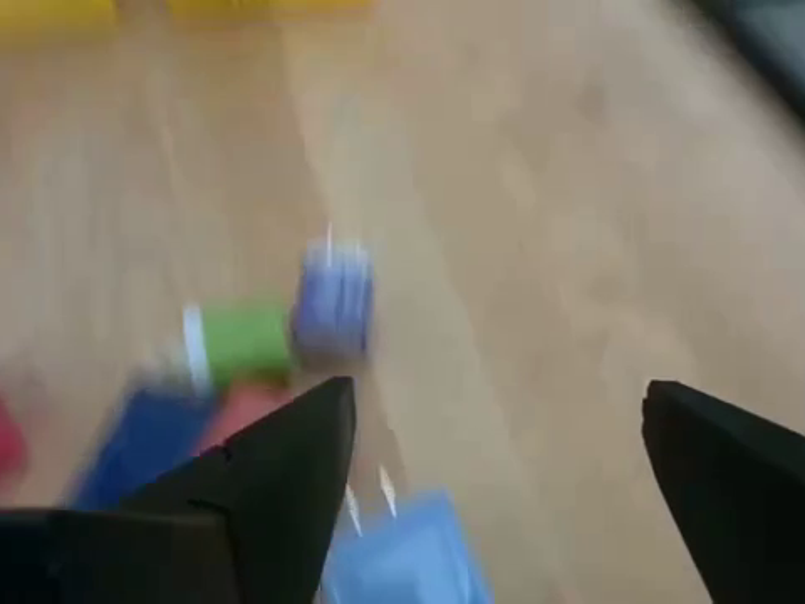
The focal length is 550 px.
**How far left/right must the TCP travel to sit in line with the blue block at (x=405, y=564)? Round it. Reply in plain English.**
Close to 2 cm to the left.

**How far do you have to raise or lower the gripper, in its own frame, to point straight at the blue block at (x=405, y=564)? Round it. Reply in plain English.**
The gripper should go 7 cm down.

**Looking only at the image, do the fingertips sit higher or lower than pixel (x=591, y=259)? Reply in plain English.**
In the image, the fingertips appear lower than pixel (x=591, y=259).

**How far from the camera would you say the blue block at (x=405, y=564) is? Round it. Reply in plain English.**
Maybe 16 cm.

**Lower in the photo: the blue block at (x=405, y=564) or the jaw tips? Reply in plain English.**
The blue block at (x=405, y=564) is lower in the photo.

